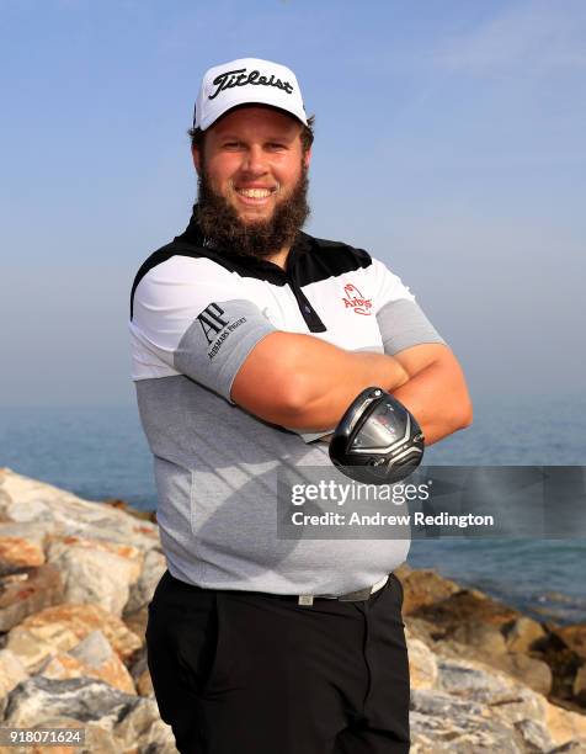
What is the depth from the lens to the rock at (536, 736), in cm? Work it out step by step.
Edges: (525, 719), (543, 753)
Actual size parallel to the image plane ≈ 24.5 cm
Size in the image = sqrt((543 - 525)^2 + (753 - 719)^2) = 38 px
Focal length ≈ 960 px
Depth = focal length * actual size / size in the image = 960 * 24.5 / 38 = 618.9 cm
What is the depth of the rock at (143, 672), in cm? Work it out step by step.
Edges: (140, 648), (148, 696)
Actual size parallel to the image plane ≈ 32.4 cm
Size in the image = sqrt((148 - 140)^2 + (696 - 648)^2) = 49 px
Depth = focal length * actual size / size in the image = 960 * 32.4 / 49 = 634.8 cm
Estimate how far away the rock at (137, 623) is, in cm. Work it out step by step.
Edges: (143, 606), (143, 642)
Actual size parallel to the image plane ≈ 32.1 cm
Size in the image = 642 - 606 = 36 px
Depth = focal length * actual size / size in the image = 960 * 32.1 / 36 = 856.0 cm
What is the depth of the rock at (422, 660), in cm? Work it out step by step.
Edges: (414, 637), (419, 689)
Actual size parallel to the image plane ≈ 39.9 cm
Size in the image = sqrt((419 - 414)^2 + (689 - 637)^2) = 52 px
Depth = focal length * actual size / size in the image = 960 * 39.9 / 52 = 736.6 cm
